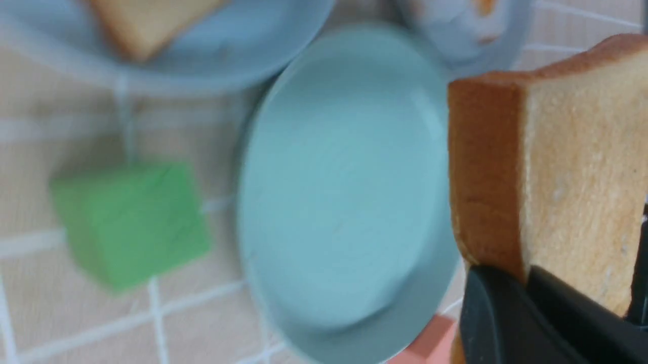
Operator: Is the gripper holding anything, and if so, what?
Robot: Yes, it appears to be holding a slice of bread.
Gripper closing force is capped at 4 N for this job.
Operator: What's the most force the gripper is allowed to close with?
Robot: 4 N
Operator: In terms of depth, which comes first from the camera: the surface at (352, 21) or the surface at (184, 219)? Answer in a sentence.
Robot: The nearer one is the surface at (184, 219).
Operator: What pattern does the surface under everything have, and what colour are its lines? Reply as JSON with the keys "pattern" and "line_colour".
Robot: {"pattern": "tile grid", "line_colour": "white"}
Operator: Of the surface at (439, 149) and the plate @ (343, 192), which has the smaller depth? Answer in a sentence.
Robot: The plate @ (343, 192) is in front.
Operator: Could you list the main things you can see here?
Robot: Bread slices, plates, a green block, dark gripper
